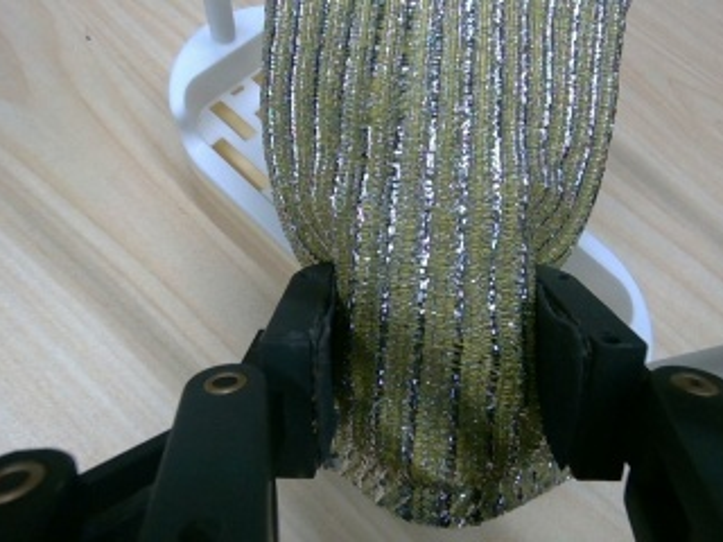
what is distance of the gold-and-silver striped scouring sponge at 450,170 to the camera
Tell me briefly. The depth of the gold-and-silver striped scouring sponge at 450,170 is 3.3 inches.
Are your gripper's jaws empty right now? No, they are closed around a striped, sparkly object.
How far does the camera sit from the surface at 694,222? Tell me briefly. In this image, the depth of the surface at 694,222 is roughly 7.2 inches.
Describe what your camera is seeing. My two black gripper jaws are squeezing a gold-and-silver striped scouring sponge above a white slotted plastic rack on a light wood-grain surface.
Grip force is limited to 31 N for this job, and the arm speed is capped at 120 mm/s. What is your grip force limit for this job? 31 N
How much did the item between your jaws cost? I can't tell its price from the photo.
